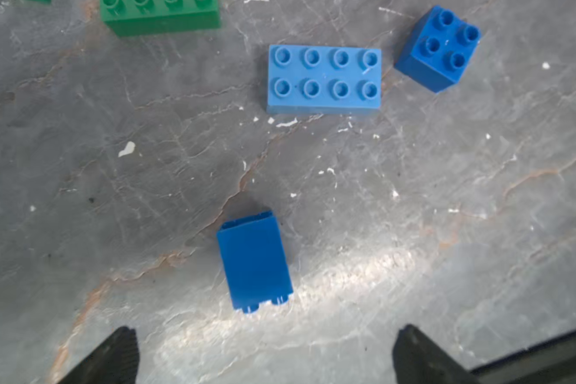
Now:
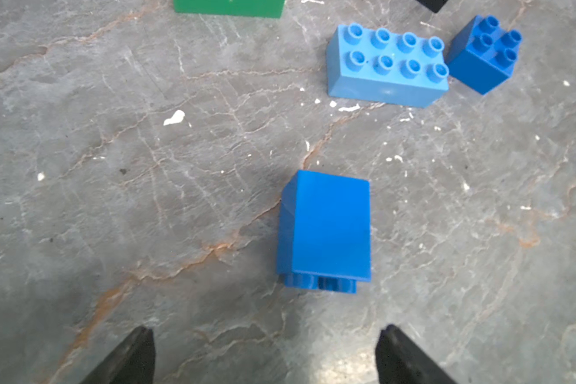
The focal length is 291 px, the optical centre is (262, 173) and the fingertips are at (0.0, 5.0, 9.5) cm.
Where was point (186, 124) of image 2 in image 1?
[137, 154]
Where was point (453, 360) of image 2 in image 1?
[353, 335]
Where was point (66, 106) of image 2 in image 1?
[39, 147]
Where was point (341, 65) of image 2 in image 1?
[268, 94]
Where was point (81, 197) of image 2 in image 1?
[64, 222]
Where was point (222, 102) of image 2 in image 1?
[166, 130]
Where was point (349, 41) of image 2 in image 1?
[278, 65]
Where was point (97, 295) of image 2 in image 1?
[86, 292]
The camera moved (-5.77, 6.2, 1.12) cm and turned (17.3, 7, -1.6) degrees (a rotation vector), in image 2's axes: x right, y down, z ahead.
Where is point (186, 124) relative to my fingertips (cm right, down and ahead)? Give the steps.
Same point in image 1: (137, 154)
Lens distortion: small
Without the rotation = (137, 154) rotated by (-17.3, -7, 1.6) degrees = (88, 241)
Disparity in y = 241 − 124 = 117 px
Pixels from centre = 241 − 173 = 68 px
Depth = (focal length × move down − pixels from centre × move ahead) ÷ disparity = (291 × 6.2 − 68 × 1.12) ÷ 117 = (1804.2 − 76.16) ÷ 117 = 1728.04 ÷ 117 = 14.8 cm
Right of the camera ≈ -3.8 cm
Down from the camera ≈ -2.3 cm
From the fingertips = (right, down, depth) − fingertips = (-3.8, -2.3, 14.8) − (0.0, 5.0, 9.5) = (-3.8, -7.3, 5.3) cm
Would closing now pinch that exact spot? no
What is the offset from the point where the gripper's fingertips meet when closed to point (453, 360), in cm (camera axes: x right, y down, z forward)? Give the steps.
Same point in image 1: (353, 335)
Lens distortion: small
Without the rotation = (353, 335) rotated by (-17.3, -7, 1.6) degrees = (326, 472)
Disparity in x = 326 − 453 = -127 px
Pixels from centre = 326 − 262 = 64 px
Depth = (focal length × move right − pixels from centre × move ahead) ÷ disparity = (291 × (-5.77) − 64 × 1.12) ÷ (-127) = (-1679.07 − 71.68) ÷ (-127) = -1750.75 ÷ (-127) = 13.8 cm
Right of the camera ≈ 9.0 cm
Down from the camera ≈ 8.3 cm
From the fingertips = (right, down, depth) − fingertips = (9.0, 8.3, 13.8) − (0.0, 5.0, 9.5) = (9.0, 3.3, 4.3) cm
Would closing now pinch that exact spot? no
